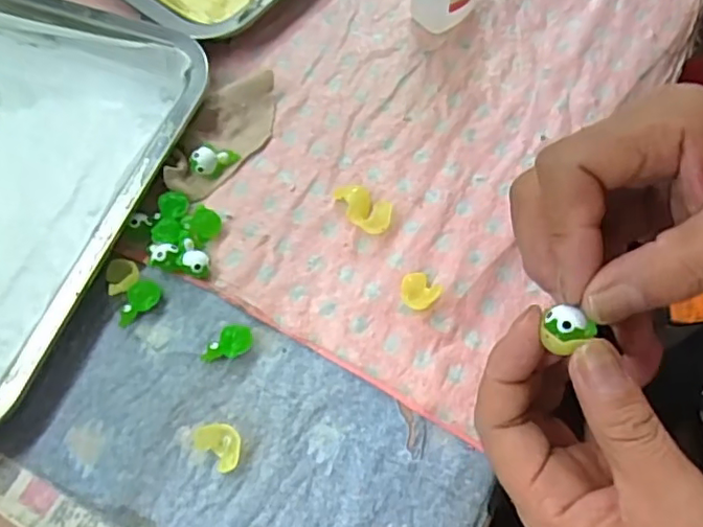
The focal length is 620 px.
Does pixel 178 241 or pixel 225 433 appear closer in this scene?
pixel 225 433

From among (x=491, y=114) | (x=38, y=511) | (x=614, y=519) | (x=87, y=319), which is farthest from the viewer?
(x=491, y=114)

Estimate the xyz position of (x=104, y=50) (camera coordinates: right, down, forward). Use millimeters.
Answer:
(-155, -133, 388)

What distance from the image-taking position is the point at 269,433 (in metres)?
0.298

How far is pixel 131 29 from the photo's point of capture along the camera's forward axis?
0.379 m

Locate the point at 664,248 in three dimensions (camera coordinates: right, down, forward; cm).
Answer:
(10.8, -0.5, 21.5)

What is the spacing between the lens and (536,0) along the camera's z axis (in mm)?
400

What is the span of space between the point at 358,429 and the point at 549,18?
285 mm

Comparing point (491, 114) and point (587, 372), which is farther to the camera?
point (491, 114)

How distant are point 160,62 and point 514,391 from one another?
28.5 cm

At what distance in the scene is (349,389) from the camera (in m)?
0.307

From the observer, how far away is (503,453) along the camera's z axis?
0.240 meters

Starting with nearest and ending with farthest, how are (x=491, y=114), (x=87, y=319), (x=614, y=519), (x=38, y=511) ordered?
1. (x=614, y=519)
2. (x=38, y=511)
3. (x=87, y=319)
4. (x=491, y=114)

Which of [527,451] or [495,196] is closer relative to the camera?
[527,451]

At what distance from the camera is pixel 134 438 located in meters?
0.302

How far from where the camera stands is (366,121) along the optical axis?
37.4 cm

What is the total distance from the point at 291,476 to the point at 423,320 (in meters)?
0.100

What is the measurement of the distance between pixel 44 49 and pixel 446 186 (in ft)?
0.897

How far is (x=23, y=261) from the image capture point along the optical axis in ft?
1.104

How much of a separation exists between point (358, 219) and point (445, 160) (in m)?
0.065

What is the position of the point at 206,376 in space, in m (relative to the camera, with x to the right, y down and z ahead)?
(-0.072, 0.057, 0.310)

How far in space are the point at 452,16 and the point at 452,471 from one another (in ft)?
0.887

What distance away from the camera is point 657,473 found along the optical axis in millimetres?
210
